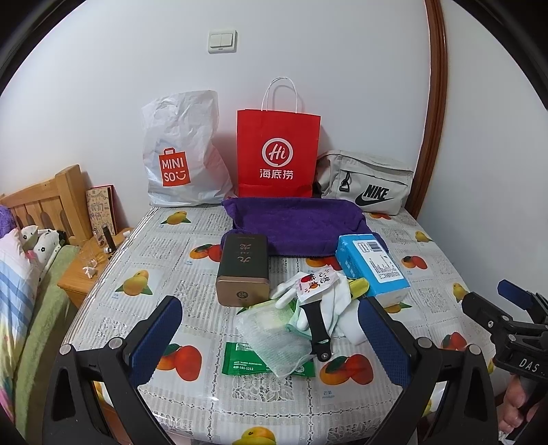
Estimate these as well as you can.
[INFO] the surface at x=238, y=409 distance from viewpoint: 19 centimeters.
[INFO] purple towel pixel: x=301, y=223
